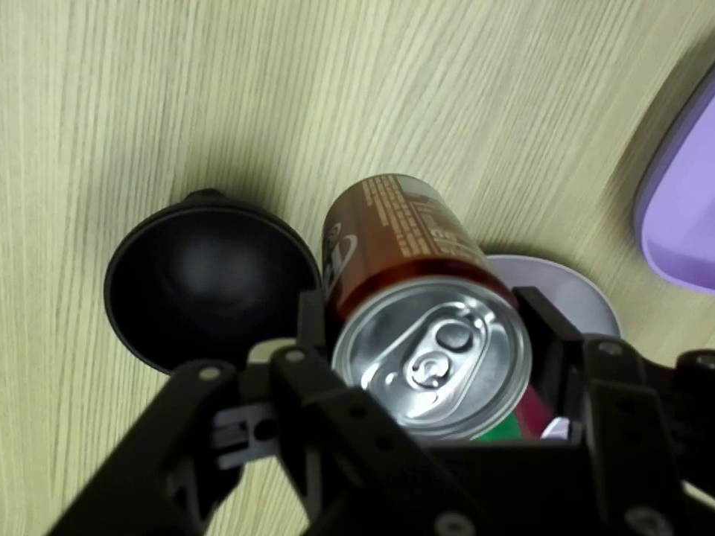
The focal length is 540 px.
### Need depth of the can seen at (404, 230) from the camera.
16.5 cm.

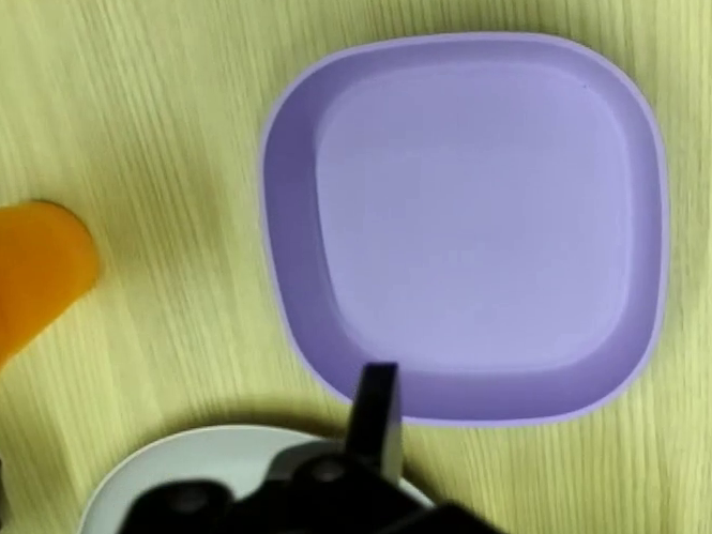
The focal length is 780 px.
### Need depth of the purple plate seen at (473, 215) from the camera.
37.5 cm.

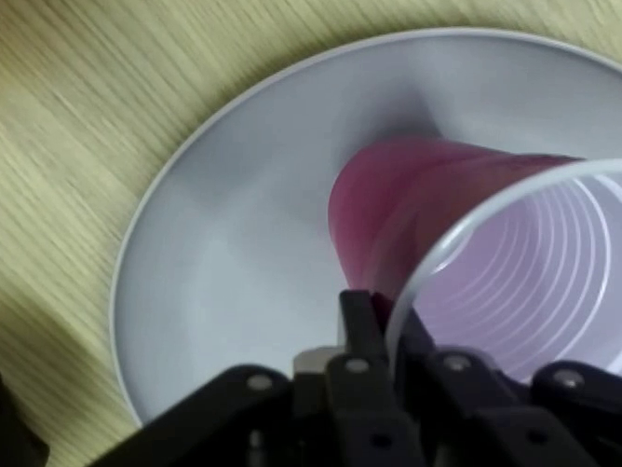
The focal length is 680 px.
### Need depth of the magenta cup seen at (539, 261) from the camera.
22.9 cm.

